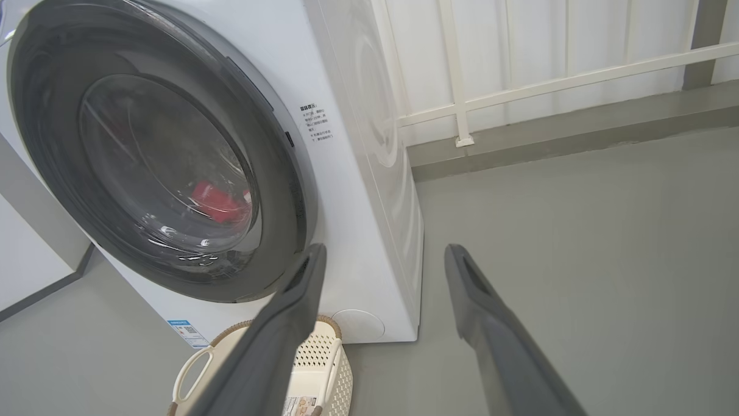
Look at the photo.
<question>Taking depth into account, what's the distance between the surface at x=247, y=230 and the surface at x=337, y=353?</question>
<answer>Between the surface at x=247, y=230 and the surface at x=337, y=353, the distance is 0.245 m.</answer>
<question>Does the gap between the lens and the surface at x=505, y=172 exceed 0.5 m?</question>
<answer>yes</answer>
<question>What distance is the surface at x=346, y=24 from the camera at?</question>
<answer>The picture puts the surface at x=346, y=24 at a depth of 0.439 m.</answer>
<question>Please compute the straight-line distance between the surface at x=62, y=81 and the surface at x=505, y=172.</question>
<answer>The straight-line distance between the surface at x=62, y=81 and the surface at x=505, y=172 is 1.132 m.</answer>
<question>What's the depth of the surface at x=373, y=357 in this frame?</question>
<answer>By my estimate, the surface at x=373, y=357 is 0.586 m from the camera.</answer>
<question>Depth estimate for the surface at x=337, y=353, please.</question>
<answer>The distance between the lens and the surface at x=337, y=353 is 0.472 m.</answer>
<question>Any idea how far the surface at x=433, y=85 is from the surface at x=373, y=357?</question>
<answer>The 3D distance between the surface at x=433, y=85 and the surface at x=373, y=357 comes to 1.001 m.</answer>
